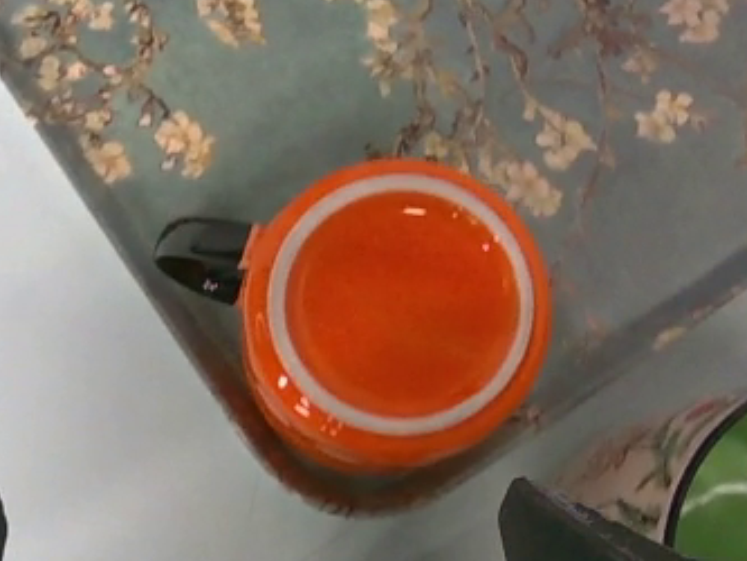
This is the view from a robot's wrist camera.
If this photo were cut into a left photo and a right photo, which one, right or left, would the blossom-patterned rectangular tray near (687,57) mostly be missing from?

left

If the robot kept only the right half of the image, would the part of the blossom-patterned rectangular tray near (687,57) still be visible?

yes

